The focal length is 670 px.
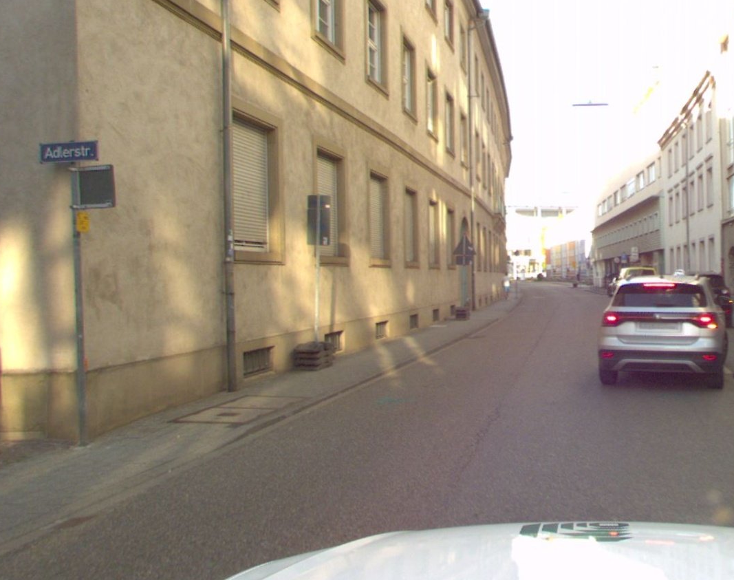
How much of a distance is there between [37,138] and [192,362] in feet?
10.4

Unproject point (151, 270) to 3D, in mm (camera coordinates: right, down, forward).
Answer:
(-2362, -249, 8988)

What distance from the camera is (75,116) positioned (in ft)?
26.1

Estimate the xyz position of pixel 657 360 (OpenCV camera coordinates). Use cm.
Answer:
(377, 94, 813)

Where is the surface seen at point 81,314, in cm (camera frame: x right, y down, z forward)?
(-270, 23, 793)

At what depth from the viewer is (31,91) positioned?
819 centimetres

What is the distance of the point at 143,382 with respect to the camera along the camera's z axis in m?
8.84

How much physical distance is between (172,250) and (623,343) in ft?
19.1

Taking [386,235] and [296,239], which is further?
[386,235]

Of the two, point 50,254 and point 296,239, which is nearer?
point 50,254

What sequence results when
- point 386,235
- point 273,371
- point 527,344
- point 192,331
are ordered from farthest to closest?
point 386,235
point 527,344
point 273,371
point 192,331

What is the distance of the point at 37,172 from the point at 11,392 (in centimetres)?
224

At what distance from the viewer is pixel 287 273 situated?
12.2m

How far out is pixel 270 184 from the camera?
38.9 ft

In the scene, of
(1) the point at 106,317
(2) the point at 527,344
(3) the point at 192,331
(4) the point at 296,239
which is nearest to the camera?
(1) the point at 106,317

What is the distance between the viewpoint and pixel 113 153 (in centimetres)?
841

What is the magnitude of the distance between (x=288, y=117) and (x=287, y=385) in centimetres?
480

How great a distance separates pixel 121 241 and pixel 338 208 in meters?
6.53

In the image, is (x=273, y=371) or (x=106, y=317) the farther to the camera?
(x=273, y=371)

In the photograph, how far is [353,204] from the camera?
49.5ft

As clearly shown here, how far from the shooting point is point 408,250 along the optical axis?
1966 cm

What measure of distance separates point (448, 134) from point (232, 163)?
16.1m

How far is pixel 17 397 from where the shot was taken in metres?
8.25
